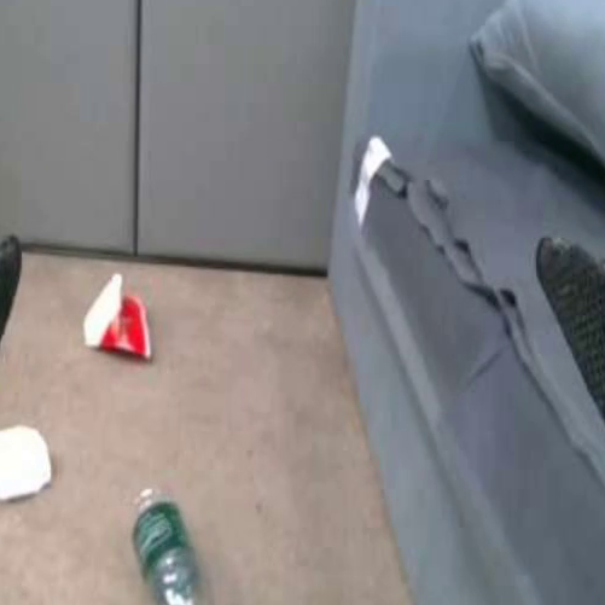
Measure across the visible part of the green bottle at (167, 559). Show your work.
Physical size ≈ 5.9 cm
Edge pixels: (139, 567), (195, 552)
Size in the image = sqrt((195 - 139)^2 + (567 - 552)^2) = 58 px
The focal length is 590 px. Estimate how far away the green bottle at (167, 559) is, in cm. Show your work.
Depth = focal length * physical size / size in the image = 590 * 5.9 / 58 = 60.0 cm
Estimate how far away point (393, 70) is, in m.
0.934
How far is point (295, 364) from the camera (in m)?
0.979
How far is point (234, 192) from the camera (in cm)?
121.0
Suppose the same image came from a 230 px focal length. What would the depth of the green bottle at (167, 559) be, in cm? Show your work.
Depth = focal length * physical size / size in the image = 230 * 5.9 / 58 = 23.4 cm
